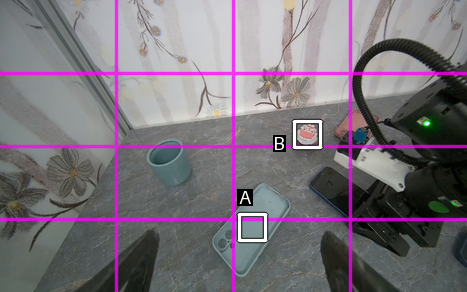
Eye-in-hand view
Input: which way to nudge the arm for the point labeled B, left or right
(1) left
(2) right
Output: (2) right
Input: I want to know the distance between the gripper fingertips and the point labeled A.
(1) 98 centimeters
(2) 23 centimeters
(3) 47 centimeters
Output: (2) 23 centimeters
